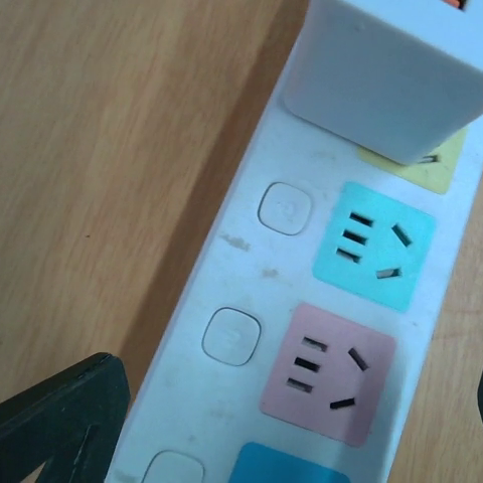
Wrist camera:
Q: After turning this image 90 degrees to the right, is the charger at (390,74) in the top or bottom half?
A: bottom
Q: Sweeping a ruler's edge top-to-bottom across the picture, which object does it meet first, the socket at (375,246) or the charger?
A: the charger
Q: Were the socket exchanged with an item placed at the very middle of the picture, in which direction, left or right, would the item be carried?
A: right
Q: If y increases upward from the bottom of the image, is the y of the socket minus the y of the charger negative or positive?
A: negative
